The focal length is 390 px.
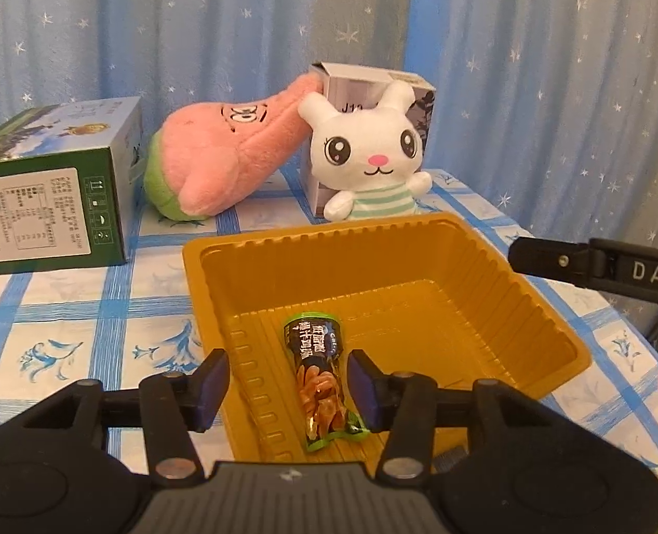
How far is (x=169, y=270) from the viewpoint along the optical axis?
363mm

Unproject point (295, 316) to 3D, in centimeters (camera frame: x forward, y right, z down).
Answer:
(30.6, -2.6, 3.9)

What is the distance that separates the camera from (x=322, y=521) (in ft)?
0.159

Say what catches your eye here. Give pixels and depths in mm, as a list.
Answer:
- white rabbit plush [367,164]: 376 mm
- green carton [40,200]: 287 mm
- grey box [373,86]: 407 mm
- orange plastic tray [554,319]: 283 mm
- pink plush [222,164]: 384 mm

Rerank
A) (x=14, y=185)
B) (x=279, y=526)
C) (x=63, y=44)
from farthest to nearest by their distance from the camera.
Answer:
(x=63, y=44)
(x=14, y=185)
(x=279, y=526)

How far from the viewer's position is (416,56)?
0.619 meters

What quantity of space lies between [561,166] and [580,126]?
9.9cm

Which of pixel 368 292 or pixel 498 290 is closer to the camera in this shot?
pixel 498 290

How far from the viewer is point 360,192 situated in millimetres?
394

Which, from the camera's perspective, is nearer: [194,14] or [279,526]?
[279,526]

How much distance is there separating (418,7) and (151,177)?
541 millimetres

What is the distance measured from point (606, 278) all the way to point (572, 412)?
0.715 ft

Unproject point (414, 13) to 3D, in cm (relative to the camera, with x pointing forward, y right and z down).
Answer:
(57.0, 16.3, -44.7)

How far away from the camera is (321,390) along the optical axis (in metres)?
0.249

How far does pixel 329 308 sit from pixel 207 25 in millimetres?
528

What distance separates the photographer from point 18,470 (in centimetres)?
4.4

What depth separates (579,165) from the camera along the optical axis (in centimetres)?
72.6

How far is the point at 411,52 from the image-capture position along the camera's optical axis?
2.010 feet
